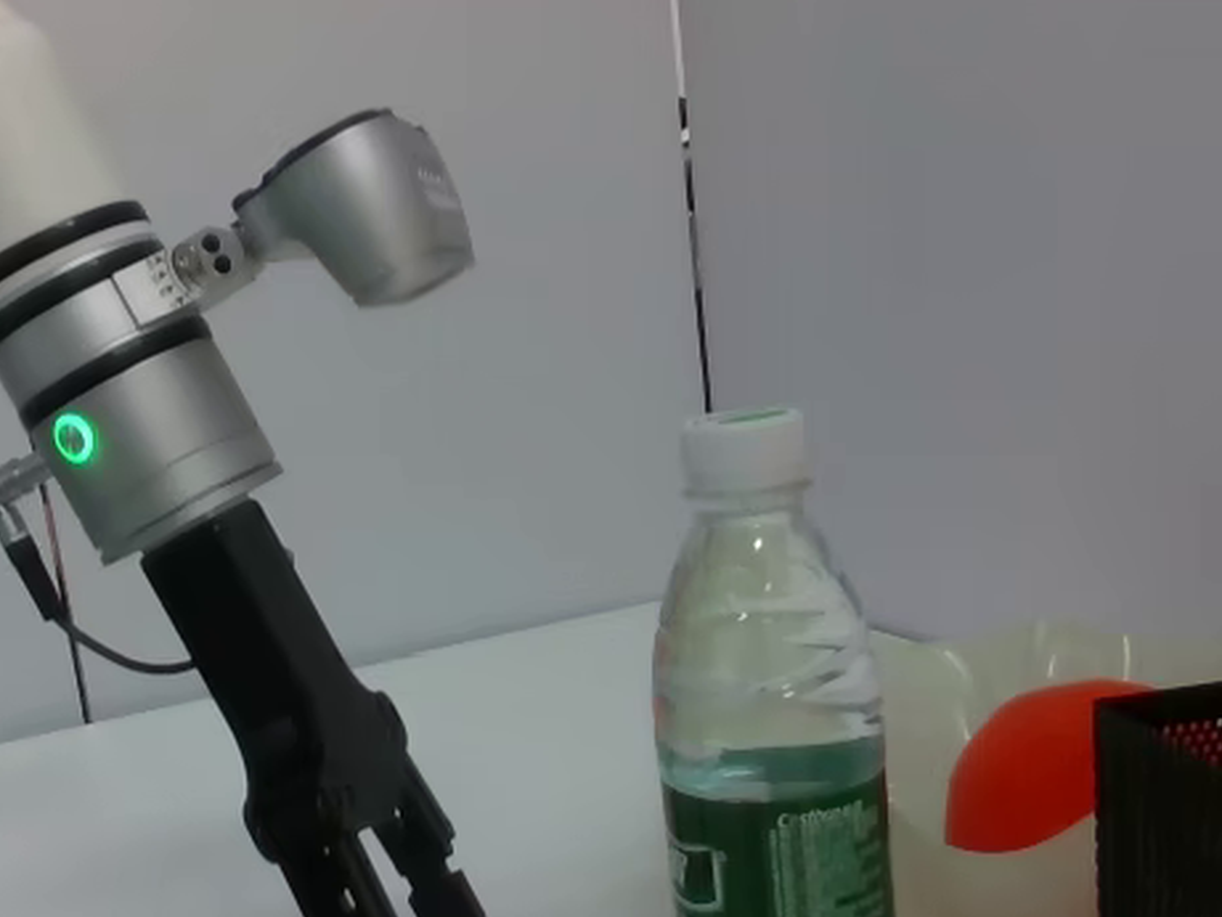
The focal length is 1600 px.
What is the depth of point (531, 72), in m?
0.90
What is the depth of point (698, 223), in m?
0.94
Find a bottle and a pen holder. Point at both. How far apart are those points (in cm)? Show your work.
Bottle: at (770, 738), depth ≈ 41.0 cm
Pen holder: at (1159, 738), depth ≈ 34.4 cm
Offset across the image ≈ 6.7 cm
Depth offset = 41.0 - 34.4 = 6.6 cm
Distance = √(offset across the image² + depth offset²) = √(6.7² + 6.6²) = 9.4 cm
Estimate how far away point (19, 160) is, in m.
0.40
